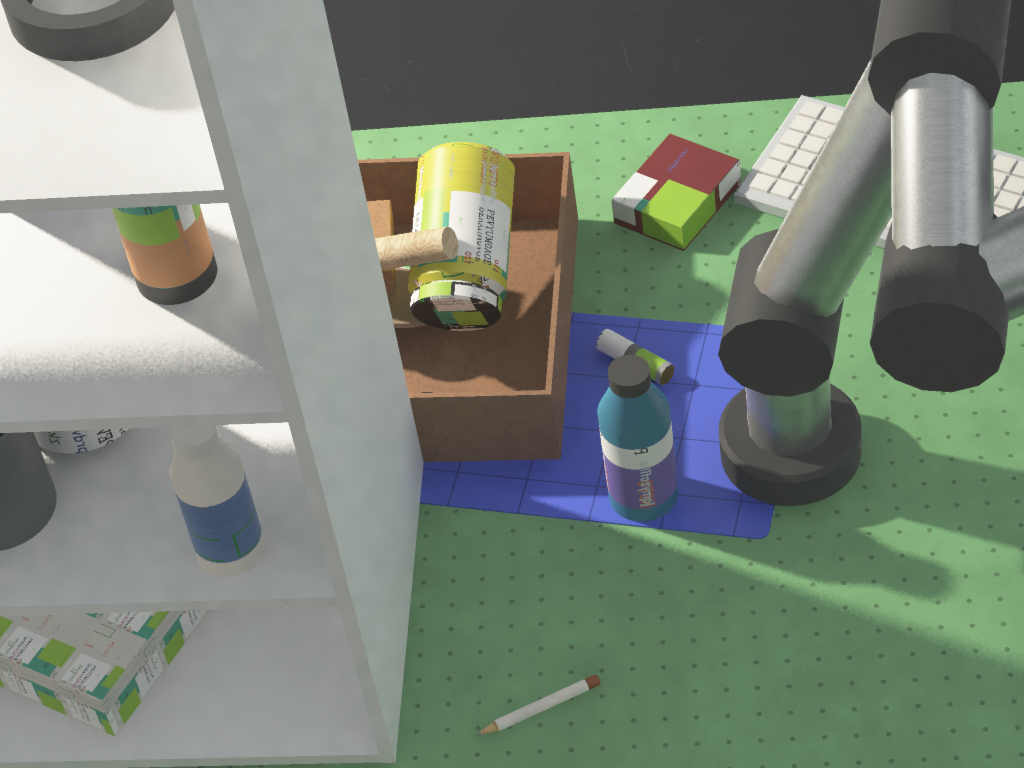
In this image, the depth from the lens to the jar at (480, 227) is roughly 1.97 m.
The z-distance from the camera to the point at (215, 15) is 1.33 m.
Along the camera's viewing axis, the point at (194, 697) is 1.84 m out.
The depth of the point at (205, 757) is 1.80 m.
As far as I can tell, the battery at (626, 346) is 2.00 m from the camera.
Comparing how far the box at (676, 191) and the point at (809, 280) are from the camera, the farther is the box at (676, 191).
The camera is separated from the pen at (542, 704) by 1.80 m.
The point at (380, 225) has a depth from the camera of 2.02 m.
